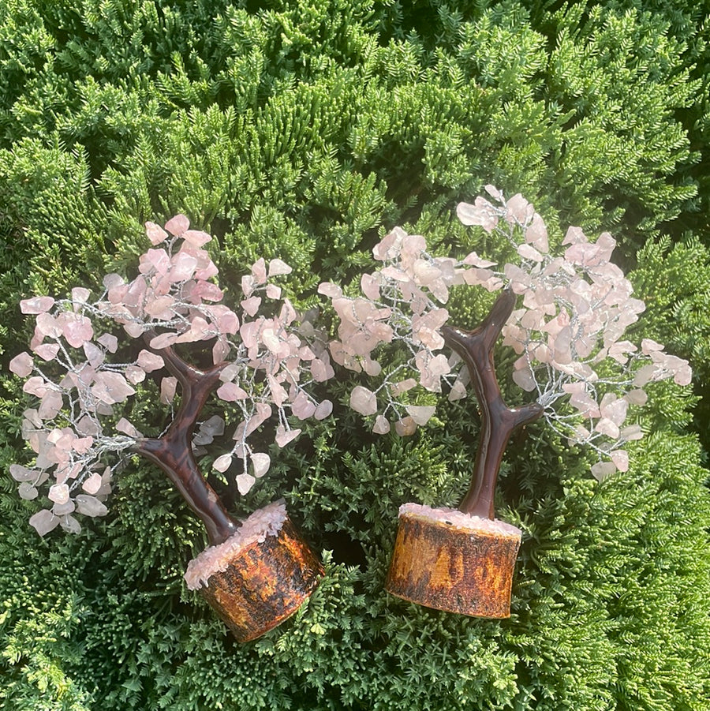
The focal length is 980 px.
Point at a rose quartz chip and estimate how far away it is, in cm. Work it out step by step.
Position in the image: (111, 387)
Opposite edges: (92, 385), (135, 392)
Apparent size = √((135 − 92)² + (392 − 385)²) = 44 px
Actual size ≈ 1.9 cm
Depth = focal length × actual size / apparent size = 980 × 1.9 / 44 = 42.3 cm
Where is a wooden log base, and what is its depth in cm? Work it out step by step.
Position in the image: (256, 575)
Opposite edges: (212, 607), (305, 544)
Apparent size = √((305 − 212)² + (607 − 544)²) = 112 px
Actual size ≈ 5.3 cm
Depth = focal length × actual size / apparent size = 980 × 5.3 / 112 = 46.4 cm
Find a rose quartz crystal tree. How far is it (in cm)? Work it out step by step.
Position in the image: (528, 319)
Opposite edges: (319, 290), (689, 372)
Apparent size = √((689 − 319)² + (372 − 290)²) = 379 px
Actual size ≈ 17.7 cm
Depth = focal length × actual size / apparent size = 980 × 17.7 / 379 = 45.8 cm
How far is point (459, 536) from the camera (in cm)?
45.4
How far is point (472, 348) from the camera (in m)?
0.471
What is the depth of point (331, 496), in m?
0.521
